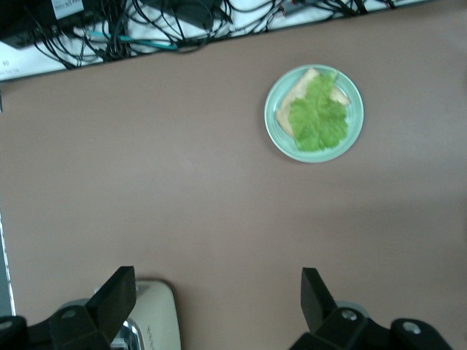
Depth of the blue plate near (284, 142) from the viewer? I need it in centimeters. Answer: 60
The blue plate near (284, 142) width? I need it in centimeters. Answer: 20
